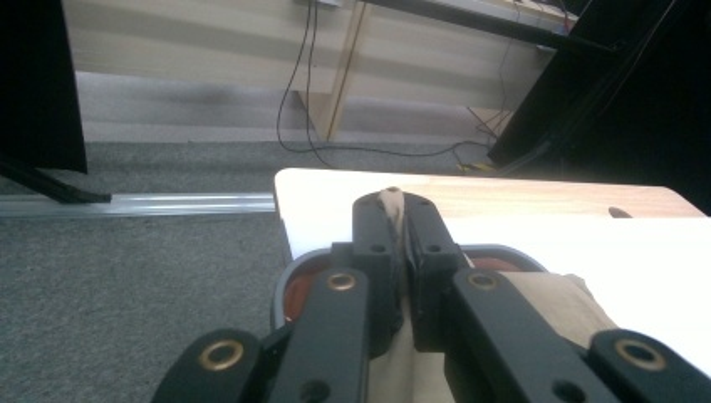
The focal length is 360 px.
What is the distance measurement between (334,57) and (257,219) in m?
0.671

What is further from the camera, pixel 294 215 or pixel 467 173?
pixel 467 173

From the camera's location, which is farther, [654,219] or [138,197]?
[138,197]

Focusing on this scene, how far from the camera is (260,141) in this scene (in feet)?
4.871

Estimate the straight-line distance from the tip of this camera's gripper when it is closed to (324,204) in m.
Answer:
0.288

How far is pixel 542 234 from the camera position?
44.0 centimetres

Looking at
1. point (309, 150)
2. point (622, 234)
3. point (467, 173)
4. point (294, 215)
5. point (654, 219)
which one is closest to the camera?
point (294, 215)

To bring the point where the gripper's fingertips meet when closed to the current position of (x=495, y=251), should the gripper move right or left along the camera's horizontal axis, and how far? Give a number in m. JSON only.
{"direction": "right", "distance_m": 0.089}

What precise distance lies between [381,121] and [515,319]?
190.1cm

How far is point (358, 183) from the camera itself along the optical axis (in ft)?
1.446

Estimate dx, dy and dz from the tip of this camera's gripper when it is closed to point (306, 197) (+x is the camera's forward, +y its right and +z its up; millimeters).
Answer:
(284, -63, 10)

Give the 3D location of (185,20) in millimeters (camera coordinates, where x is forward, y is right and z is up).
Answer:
(1085, -509, 541)

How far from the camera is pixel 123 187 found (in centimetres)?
111.6

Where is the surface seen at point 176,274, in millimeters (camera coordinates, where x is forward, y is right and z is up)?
(966, -474, -197)

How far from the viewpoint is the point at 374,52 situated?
1431mm

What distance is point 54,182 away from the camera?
0.955 m

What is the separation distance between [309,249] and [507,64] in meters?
1.661

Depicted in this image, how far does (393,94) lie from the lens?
5.250 ft

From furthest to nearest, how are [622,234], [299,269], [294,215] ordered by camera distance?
1. [622,234]
2. [294,215]
3. [299,269]

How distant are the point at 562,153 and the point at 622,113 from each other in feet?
0.832

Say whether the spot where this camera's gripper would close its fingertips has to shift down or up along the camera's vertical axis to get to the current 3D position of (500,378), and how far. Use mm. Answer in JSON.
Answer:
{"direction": "down", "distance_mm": 19}

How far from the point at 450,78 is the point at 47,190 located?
1.505m

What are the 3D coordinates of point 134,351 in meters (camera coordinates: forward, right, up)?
(0.806, -0.491, -0.338)

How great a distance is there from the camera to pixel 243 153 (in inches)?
55.21

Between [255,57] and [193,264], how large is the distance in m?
0.711

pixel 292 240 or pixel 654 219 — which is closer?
pixel 292 240

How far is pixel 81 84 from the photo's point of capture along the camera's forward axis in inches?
54.89
